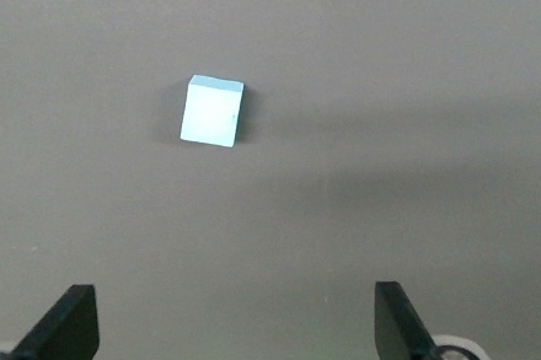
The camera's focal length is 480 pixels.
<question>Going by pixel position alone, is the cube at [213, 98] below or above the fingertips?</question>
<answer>above</answer>
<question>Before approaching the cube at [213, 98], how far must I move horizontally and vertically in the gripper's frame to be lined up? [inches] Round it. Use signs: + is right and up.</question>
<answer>[-2, 3]</answer>
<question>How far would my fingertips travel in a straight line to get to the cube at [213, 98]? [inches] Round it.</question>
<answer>14</answer>
